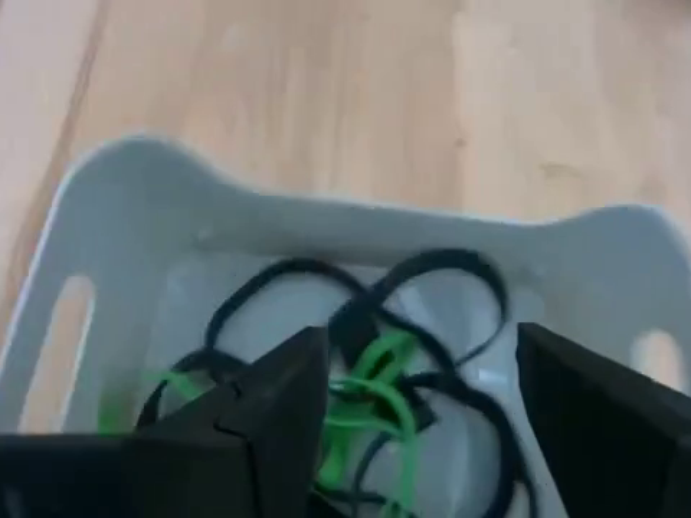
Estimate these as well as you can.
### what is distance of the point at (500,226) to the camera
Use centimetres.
The point at (500,226) sits about 17.9 cm away.

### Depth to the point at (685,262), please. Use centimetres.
15.2 cm.

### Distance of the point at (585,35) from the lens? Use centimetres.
30.0 cm, roughly.

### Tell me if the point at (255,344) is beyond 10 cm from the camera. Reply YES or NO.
YES

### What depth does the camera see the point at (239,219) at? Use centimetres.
Estimated at 18.0 cm.

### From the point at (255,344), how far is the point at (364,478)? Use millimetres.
Around 71 mm.

